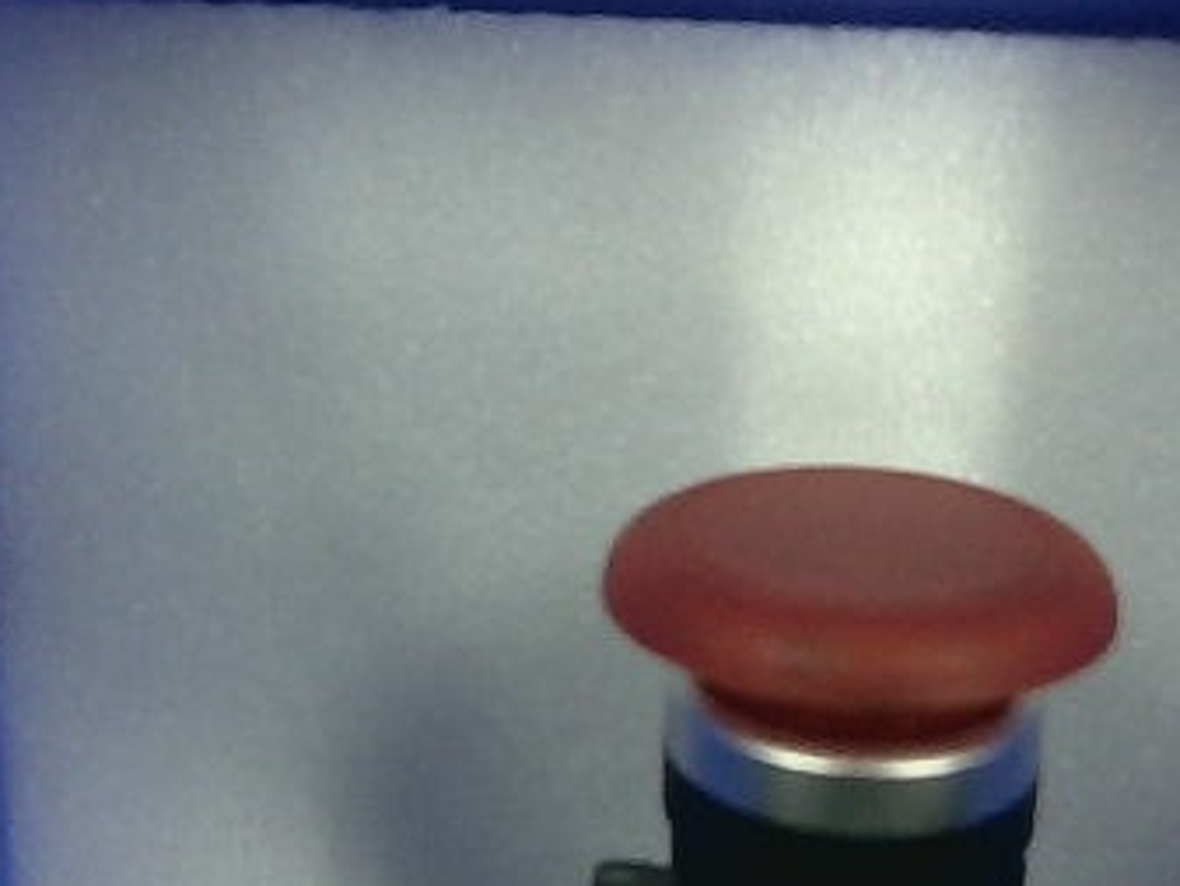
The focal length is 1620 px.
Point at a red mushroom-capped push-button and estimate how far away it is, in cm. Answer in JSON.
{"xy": [852, 611], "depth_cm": 12.1}
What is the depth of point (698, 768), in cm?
12.7
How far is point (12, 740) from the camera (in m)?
0.165
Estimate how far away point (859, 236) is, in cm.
15.2
